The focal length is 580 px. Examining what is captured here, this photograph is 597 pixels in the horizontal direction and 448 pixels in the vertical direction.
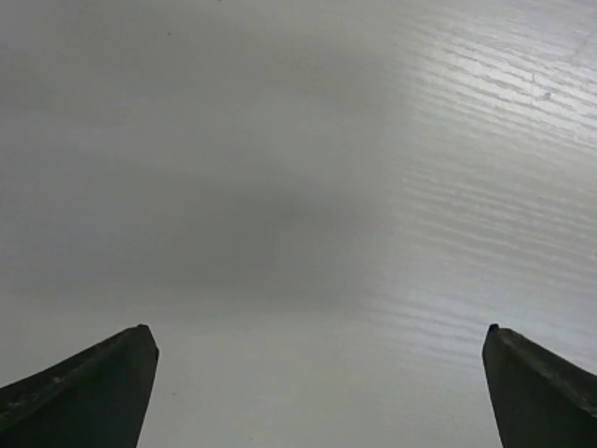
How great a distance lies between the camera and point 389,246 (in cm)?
22.3

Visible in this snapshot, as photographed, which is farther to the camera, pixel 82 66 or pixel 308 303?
pixel 308 303

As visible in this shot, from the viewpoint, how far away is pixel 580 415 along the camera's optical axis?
83mm

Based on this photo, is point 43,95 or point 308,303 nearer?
point 43,95

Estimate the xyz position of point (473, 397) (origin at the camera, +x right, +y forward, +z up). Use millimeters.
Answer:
(77, 244, -77)

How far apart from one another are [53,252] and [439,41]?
6.49 inches

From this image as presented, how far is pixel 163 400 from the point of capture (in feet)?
0.82

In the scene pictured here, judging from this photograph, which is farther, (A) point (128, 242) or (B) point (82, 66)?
(A) point (128, 242)

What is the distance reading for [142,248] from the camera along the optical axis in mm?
228

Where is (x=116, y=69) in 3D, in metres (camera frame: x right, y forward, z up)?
(-0.062, 0.207, 0.053)

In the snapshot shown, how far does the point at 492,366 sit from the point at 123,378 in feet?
0.28

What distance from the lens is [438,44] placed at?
0.20 metres

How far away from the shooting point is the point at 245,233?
22.4 cm

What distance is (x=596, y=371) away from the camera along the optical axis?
237mm

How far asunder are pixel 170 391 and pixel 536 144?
0.592ft

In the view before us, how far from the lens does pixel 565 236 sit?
218 mm

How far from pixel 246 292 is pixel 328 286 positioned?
1.30 inches

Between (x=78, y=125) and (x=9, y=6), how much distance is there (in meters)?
0.04

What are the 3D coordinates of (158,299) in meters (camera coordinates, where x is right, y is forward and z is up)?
(-0.056, 0.234, -0.031)

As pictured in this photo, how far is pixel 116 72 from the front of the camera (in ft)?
0.68

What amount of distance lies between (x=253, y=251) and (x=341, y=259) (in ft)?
0.11
